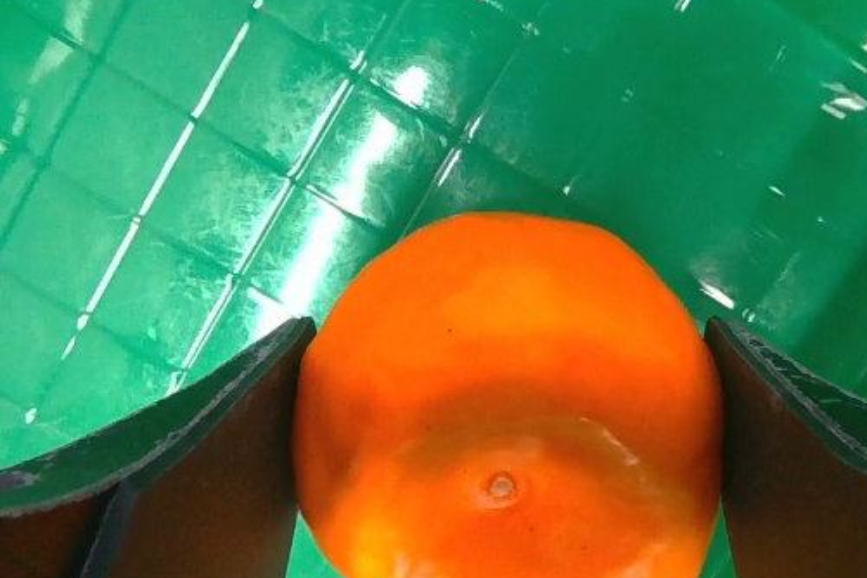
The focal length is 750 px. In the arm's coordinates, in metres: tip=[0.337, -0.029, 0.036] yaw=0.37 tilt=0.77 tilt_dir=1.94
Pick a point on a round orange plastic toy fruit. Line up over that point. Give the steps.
Round orange plastic toy fruit: pixel (509, 416)
Going straight down, the gripper lands at: (514, 339)
Offset right in the image ≈ -0.001 m
Offset up in the image ≈ -0.001 m
Image right, in the arm's axes = (cos(yaw), sin(yaw)) = (cos(0.37), sin(0.37)) = (0.932, 0.362)
Image up, in the arm's axes = (-sin(yaw), cos(yaw)) = (-0.362, 0.932)
Move = offset right * image right + offset up * image up = -0.001 * (0.932, 0.362) + (-0.001) * (-0.362, 0.932) = (-0.001, -0.001) m
New position = tip + move = (0.337, -0.029) + (-0.001, -0.001) = (0.336, -0.030) m
Length of the move = sqrt((-0.001)^2 + (-0.001)^2) = 0.001 m
Lined up before the move (within 0.02 m)? 0.001 < 0.02, so yes
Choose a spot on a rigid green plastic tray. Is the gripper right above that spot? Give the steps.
Rigid green plastic tray: pixel (179, 52)
Going straight down, the gripper lands at: (514, 339)
Offset right in the image ≈ -0.075 m
Offset up in the image ≈ 0.059 m
Image right, in the arm's axes = (cos(yaw), sin(yaw)) = (cos(0.37), sin(0.37)) = (0.932, 0.362)
Image up, in the arm's axes = (-sin(yaw), cos(yaw)) = (-0.362, 0.932)
Move = offset right * image right + offset up * image up = -0.075 * (0.932, 0.362) + 0.059 * (-0.362, 0.932) = (-0.091, 0.028) m
New position = tip + move = (0.337, -0.029) + (-0.091, 0.028) = (0.246, -0.001) m
Length of the move = sqrt((-0.091)^2 + 0.028^2) = 0.095 m
Lined up (within 0.02 m)? 0.095 >= 0.02, so no
